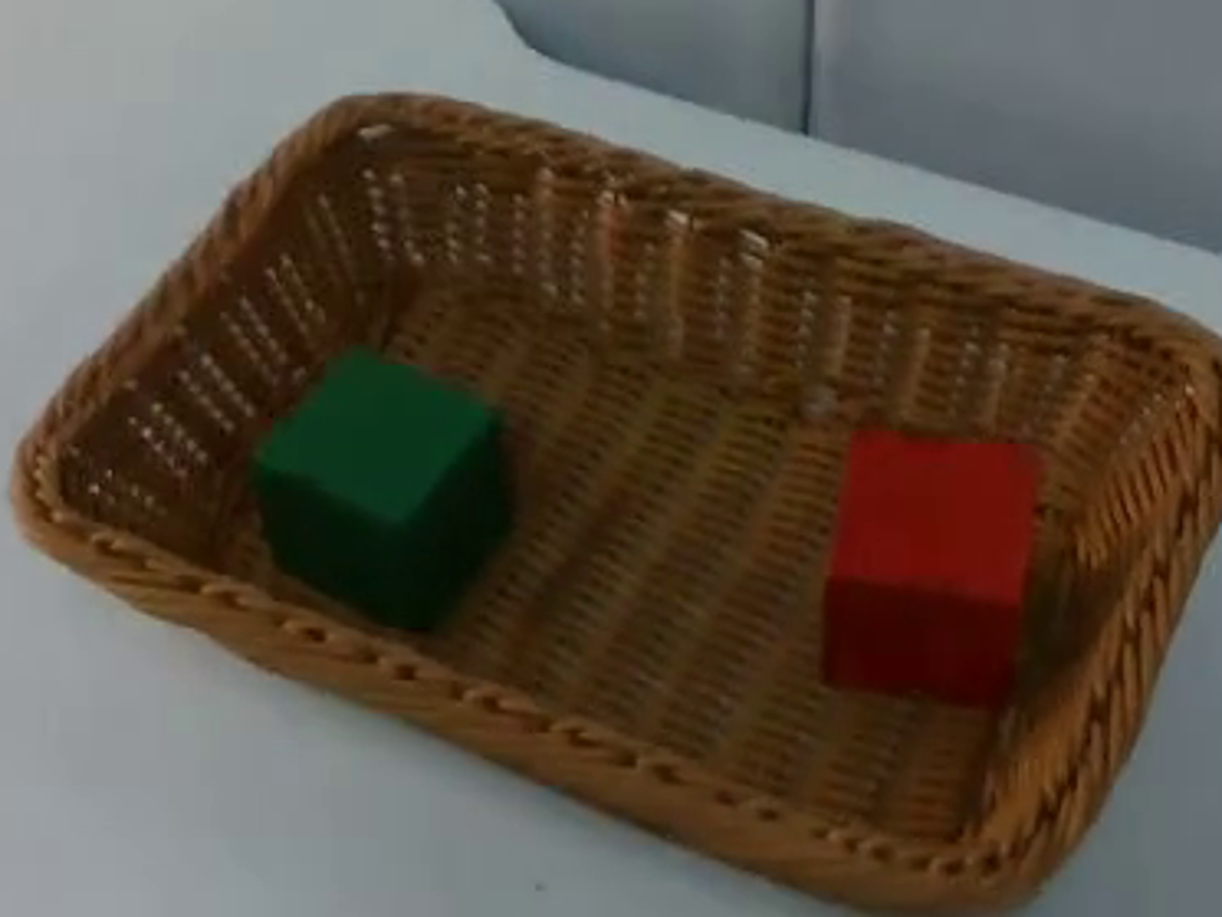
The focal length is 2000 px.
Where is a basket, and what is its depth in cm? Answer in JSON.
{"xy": [576, 754], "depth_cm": 46.4}
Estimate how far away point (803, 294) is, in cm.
57.7
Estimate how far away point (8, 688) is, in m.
0.562
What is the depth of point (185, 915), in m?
0.516
